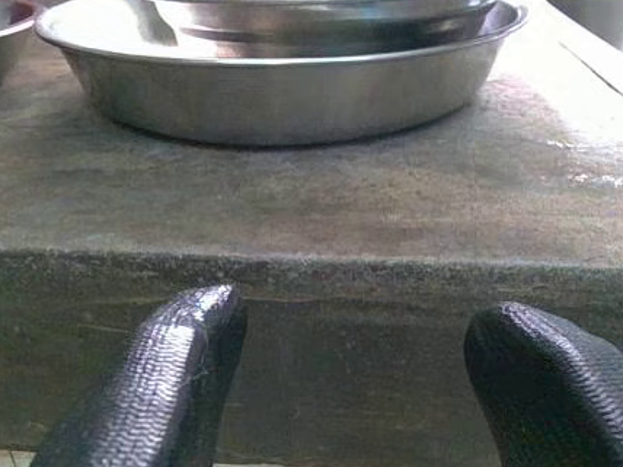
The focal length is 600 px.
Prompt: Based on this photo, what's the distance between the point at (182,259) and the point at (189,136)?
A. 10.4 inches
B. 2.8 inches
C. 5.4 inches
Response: B.

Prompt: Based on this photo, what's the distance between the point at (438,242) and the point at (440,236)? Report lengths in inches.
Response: 0.1 inches.

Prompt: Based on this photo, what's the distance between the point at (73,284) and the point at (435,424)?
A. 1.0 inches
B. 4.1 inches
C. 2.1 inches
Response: B.

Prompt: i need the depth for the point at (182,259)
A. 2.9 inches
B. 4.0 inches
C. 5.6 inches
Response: C.

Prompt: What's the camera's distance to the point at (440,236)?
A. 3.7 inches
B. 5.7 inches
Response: B.

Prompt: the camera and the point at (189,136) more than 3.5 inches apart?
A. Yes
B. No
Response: A.

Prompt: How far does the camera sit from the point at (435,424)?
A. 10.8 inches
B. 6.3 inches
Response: B.

